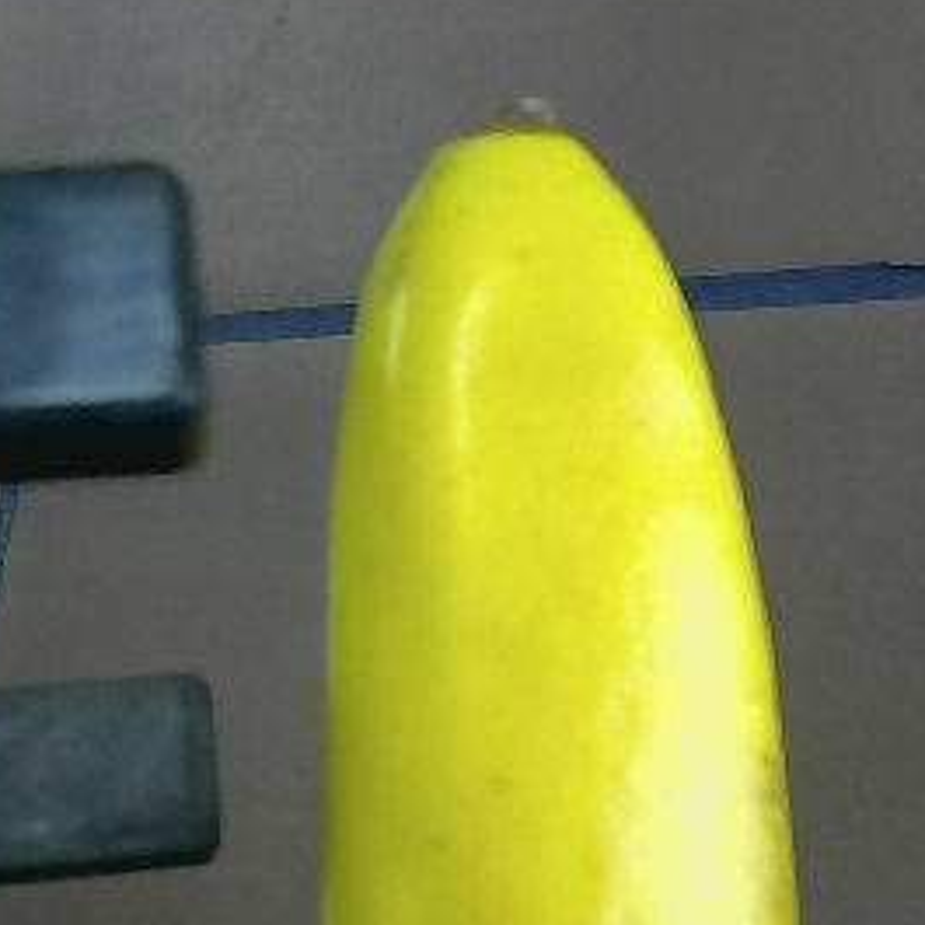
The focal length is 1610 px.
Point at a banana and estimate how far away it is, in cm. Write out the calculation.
Pixel: (560, 891)
Edge pixels: (329, 736), (780, 736)
Apparent size = 780 - 329 = 451 px
True size ~ 3.3 cm
Depth = focal length * true size / apparent size = 1610 * 3.3 / 451 = 11.8 cm
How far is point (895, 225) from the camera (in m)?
0.394
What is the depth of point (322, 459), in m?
0.472
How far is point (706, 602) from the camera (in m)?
0.117
